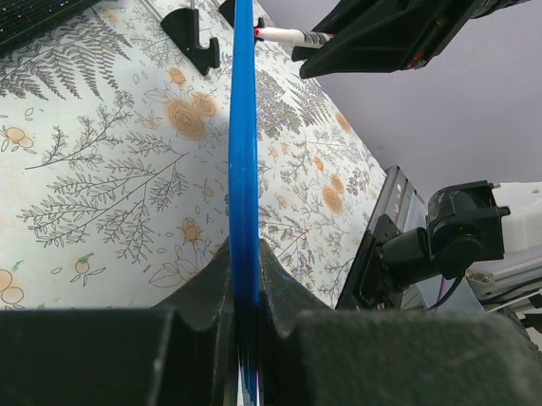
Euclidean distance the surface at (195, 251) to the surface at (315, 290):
0.141 m
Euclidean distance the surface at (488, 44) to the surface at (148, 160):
0.566 m
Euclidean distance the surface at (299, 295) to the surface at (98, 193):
0.201 m
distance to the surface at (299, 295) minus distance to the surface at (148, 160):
-0.202 m
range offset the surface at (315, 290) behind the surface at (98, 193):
0.122 m
